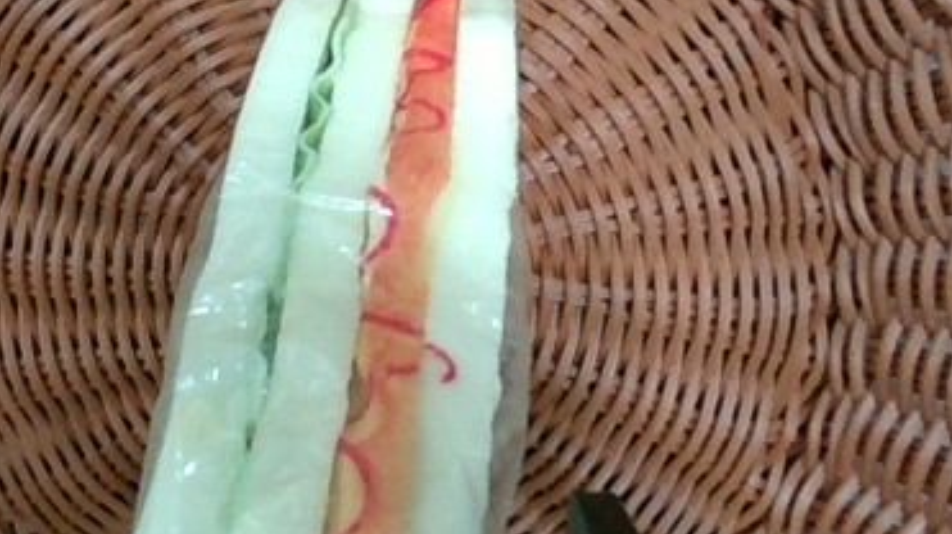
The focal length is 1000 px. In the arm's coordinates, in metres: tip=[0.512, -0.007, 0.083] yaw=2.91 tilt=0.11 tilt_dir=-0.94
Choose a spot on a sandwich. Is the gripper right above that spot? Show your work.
Sandwich: pixel (342, 406)
Where the gripper would land: (282, 506)
Gap right in the image ~ 0.012 m
Gap up in the image ~ 0.022 m
Image right, in the arm's axes = (cos(yaw), sin(yaw)) = (cos(2.91), sin(2.91)) = (-0.973, 0.230)
Image up, in the arm's axes = (-sin(yaw), cos(yaw)) = (-0.230, -0.973)
Move = gap right * image right + gap up * image up = 0.012 * (-0.973, 0.230) + 0.022 * (-0.230, -0.973) = (-0.017, -0.019) m
Target = tip + move = (0.512, -0.007) + (-0.017, -0.019) = (0.495, -0.026) m
Distance to move = sqrt((-0.017)**2 + (-0.019)**2) = 0.025 m
Lined up (within 0.02 m)? 0.025 >= 0.02, so no
